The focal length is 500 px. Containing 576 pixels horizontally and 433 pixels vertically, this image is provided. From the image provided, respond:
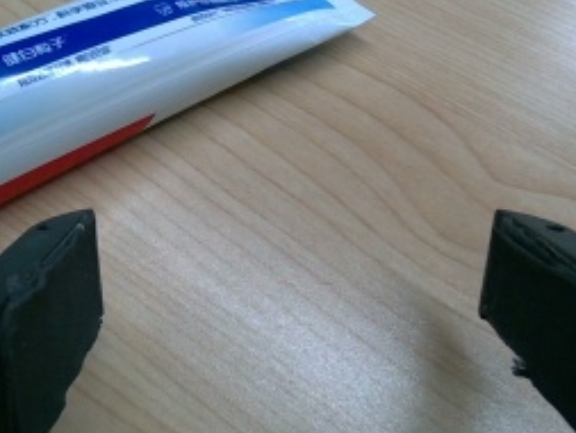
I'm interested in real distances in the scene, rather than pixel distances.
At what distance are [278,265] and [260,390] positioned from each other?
0.030 meters

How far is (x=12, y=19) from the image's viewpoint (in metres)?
0.164

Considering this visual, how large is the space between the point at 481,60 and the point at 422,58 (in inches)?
0.74

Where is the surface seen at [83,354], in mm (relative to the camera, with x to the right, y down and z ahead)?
(-35, 23, 82)

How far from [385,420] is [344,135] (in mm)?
77

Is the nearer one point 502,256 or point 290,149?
point 502,256

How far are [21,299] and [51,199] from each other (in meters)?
0.075

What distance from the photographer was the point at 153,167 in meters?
0.136

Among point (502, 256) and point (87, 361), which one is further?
point (87, 361)

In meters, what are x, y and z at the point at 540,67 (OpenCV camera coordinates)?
(0.080, -0.048, 0.163)

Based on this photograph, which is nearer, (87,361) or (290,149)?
(87,361)

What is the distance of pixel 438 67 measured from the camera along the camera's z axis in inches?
6.31

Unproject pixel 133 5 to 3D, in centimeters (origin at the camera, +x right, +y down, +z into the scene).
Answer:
(-4.2, -5.7, 13.0)

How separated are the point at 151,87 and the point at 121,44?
13 mm

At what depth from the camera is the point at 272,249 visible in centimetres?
12.5

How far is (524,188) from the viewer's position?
5.47 inches

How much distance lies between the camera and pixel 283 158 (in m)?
0.139

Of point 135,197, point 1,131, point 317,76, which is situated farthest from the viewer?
point 317,76

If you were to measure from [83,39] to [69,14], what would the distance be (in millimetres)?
11

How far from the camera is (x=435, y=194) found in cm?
13.6

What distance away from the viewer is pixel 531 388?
0.113m

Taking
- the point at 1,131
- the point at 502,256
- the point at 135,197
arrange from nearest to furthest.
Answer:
the point at 502,256
the point at 1,131
the point at 135,197

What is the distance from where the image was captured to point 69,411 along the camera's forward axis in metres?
0.103
